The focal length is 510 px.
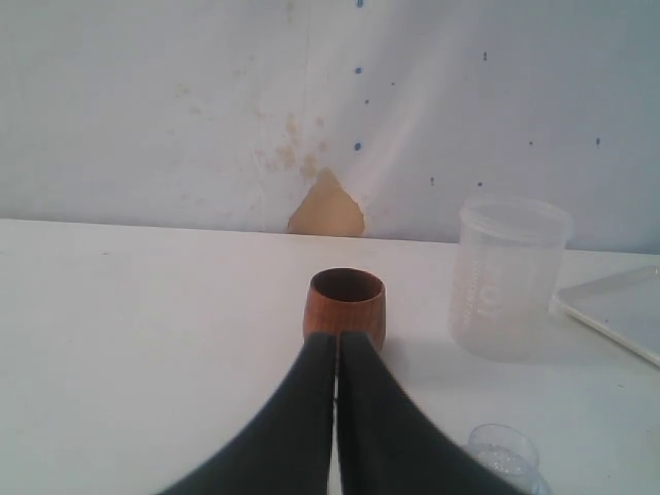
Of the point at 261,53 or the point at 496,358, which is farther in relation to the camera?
the point at 261,53

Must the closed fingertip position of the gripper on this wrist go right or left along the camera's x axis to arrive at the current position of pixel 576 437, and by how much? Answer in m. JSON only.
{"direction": "right", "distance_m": 0.190}

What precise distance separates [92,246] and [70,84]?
21.8cm

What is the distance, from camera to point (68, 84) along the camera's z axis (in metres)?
0.68

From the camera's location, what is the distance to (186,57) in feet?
2.19

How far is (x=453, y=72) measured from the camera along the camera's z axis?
0.68 meters

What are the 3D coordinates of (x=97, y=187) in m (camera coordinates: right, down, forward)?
(-0.332, -0.055, 0.735)

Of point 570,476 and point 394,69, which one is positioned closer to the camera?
point 570,476

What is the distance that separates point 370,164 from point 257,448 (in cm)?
66.8

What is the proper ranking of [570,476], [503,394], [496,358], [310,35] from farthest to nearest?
[310,35], [496,358], [503,394], [570,476]

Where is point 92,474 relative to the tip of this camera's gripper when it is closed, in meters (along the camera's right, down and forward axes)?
(-0.156, 0.131, 0.215)

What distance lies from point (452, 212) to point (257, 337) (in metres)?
0.38

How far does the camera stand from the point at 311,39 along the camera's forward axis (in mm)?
659

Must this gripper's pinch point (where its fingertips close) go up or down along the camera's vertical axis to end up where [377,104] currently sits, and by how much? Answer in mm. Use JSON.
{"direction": "up", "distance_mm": 197}

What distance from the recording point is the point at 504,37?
0.66 m

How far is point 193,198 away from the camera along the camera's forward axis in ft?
2.43

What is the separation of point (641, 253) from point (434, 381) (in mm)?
509

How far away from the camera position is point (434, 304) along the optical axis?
58.5cm

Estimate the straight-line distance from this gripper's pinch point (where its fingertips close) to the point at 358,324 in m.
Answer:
0.31

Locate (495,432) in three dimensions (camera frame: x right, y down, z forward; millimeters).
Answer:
(129, 160, 397)

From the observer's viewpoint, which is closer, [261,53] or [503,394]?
[503,394]

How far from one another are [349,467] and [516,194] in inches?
27.99

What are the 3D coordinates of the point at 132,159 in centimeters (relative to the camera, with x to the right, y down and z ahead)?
(-27.6, -9.4, 71.9)

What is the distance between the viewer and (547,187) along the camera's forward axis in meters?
0.74

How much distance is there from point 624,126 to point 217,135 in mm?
561

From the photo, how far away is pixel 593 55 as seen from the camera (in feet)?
2.19

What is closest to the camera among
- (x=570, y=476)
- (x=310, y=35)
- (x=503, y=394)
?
(x=570, y=476)
